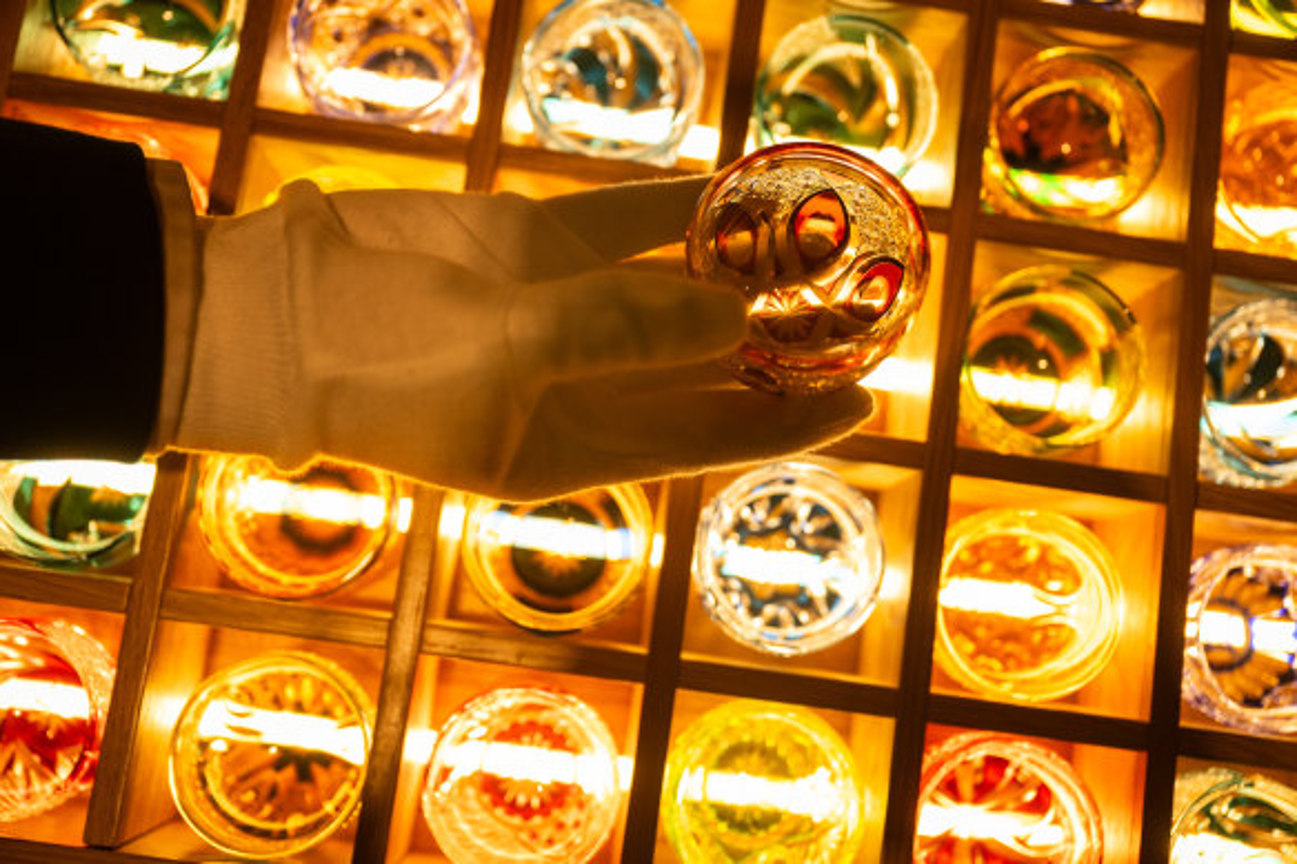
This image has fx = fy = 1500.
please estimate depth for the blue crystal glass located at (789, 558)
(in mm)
621
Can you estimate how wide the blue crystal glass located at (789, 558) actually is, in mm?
80
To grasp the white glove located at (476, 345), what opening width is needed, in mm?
97
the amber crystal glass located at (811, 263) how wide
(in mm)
80
